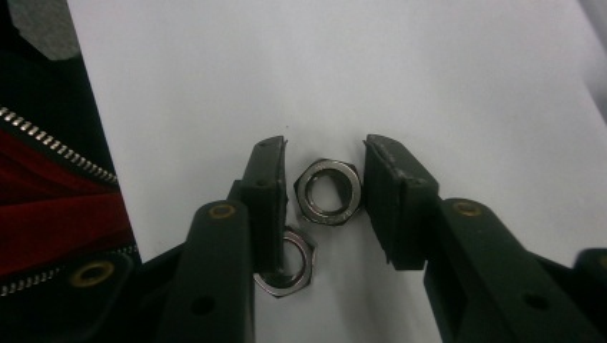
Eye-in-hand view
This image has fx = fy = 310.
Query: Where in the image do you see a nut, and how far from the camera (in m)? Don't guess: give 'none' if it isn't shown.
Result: (329, 190), 0.110 m
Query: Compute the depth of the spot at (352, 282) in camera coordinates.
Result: 0.107 m
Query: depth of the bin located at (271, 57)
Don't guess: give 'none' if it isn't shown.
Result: none
